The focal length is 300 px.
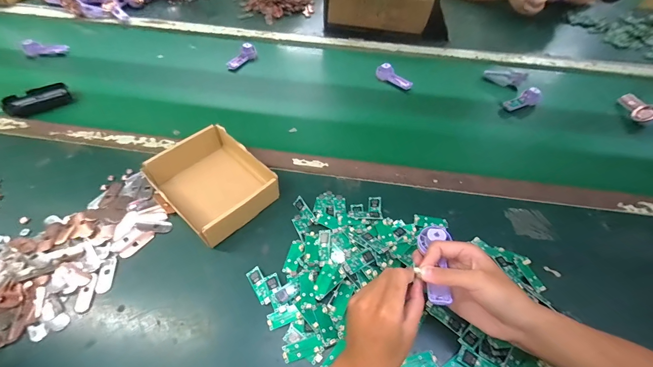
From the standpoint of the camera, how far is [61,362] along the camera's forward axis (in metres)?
0.35

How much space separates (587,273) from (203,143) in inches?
24.57

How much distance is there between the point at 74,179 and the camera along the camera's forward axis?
499mm

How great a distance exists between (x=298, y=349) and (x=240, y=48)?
0.68 meters

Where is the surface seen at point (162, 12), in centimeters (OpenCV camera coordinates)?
(-49.5, -51.6, 90.4)

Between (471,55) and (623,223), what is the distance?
496 millimetres

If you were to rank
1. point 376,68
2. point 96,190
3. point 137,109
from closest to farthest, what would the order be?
point 96,190, point 137,109, point 376,68

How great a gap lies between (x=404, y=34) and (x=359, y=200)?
58.4 centimetres

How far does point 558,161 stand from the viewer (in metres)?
0.66

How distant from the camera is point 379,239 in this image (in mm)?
437

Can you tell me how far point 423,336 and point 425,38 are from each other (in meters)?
0.76

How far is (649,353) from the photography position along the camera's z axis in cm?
29.6

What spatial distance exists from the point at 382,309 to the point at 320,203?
22.1 centimetres

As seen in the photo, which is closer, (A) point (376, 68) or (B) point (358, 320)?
(B) point (358, 320)

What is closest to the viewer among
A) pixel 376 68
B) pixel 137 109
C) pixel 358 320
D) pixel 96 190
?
pixel 358 320

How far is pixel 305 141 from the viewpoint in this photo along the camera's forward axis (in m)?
0.62

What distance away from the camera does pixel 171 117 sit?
0.60 metres

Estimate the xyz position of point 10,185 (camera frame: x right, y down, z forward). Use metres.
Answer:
(-0.515, 0.003, 0.487)

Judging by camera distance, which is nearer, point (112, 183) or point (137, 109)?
point (112, 183)

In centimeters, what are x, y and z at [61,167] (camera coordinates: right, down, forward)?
(-45.1, -2.8, 51.0)

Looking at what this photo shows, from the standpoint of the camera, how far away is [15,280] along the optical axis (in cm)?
39.0

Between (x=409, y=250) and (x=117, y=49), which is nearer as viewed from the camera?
(x=409, y=250)

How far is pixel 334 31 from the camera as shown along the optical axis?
0.83 metres
